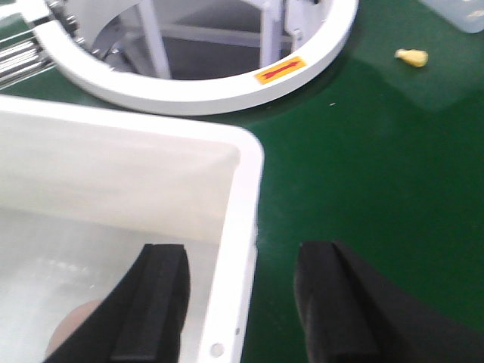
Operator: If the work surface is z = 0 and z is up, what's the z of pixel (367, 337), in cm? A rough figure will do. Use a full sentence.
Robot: Relative to the work surface, the height of pixel (367, 337) is 35 cm.
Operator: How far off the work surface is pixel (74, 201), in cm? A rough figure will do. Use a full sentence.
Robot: Pixel (74, 201) is 9 cm above the work surface.
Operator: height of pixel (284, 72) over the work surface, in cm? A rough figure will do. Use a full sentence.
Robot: Pixel (284, 72) is 4 cm above the work surface.
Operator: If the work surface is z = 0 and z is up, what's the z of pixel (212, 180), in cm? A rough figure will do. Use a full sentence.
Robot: Pixel (212, 180) is 17 cm above the work surface.
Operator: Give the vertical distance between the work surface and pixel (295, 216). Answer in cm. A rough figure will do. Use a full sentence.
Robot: Relative to the work surface, the height of pixel (295, 216) is 0 cm.
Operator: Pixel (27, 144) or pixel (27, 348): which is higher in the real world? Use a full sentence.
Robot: Of pixel (27, 144) and pixel (27, 348), pixel (27, 144) is higher.
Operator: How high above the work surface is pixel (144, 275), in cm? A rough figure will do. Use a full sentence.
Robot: Measured up from the work surface, pixel (144, 275) is at 34 cm.
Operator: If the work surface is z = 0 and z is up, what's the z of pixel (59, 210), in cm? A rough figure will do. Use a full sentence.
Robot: Relative to the work surface, the height of pixel (59, 210) is 5 cm.
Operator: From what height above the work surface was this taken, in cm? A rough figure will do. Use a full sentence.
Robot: The camera is 43 cm above the work surface.
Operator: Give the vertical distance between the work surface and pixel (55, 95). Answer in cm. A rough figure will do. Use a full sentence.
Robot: Measured up from the work surface, pixel (55, 95) is at 0 cm.
